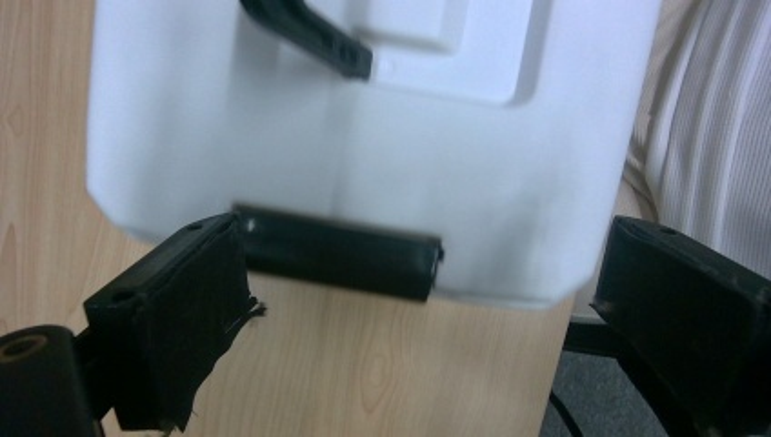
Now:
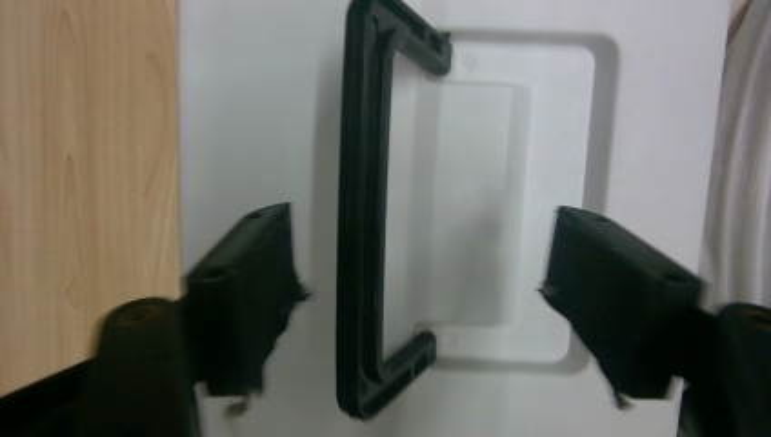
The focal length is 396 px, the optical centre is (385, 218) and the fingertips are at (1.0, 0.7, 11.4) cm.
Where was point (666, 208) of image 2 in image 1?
out of view
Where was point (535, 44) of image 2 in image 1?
out of view
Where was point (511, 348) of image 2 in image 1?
[456, 83]
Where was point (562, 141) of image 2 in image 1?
out of view
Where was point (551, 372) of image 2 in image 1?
[497, 107]
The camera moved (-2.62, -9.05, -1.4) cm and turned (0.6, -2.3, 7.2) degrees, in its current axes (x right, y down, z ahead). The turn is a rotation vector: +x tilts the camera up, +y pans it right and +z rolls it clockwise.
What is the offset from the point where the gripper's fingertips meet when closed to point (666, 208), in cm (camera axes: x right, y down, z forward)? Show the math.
Match in image 1: out of view, so can't triangulate
Depth by eye ≈ 11.8 cm
Right of the camera = (x - centre x) × depth / focal length = (666 - 385) × 11.8 / 396 = 8.4 cm
Down from the camera = (y - centre y) × depth / focal length = (208 - 218) × 11.8 / 396 = -0.3 cm
From the fingertips = (right, down, depth) - fingertips = (8.4, -0.3, 11.8) - (1.0, 0.7, 11.4) = (7.4, -1.0, 0.4) cm
Between the fingers? no
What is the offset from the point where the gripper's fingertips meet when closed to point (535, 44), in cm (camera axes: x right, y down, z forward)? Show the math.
Match in image 1: out of view, so can't triangulate
Depth by eye ≈ 13.2 cm
Right of the camera = (x - centre x) × depth / focal length = (535 - 385) × 13.2 / 396 = 5.0 cm
Down from the camera = (y - centre y) × depth / focal length = (44 - 218) × 13.2 / 396 = -5.8 cm
From the fingertips = (right, down, depth) - fingertips = (5.0, -5.8, 13.2) - (1.0, 0.7, 11.4) = (4.0, -6.5, 1.8) cm
Between the fingers? no
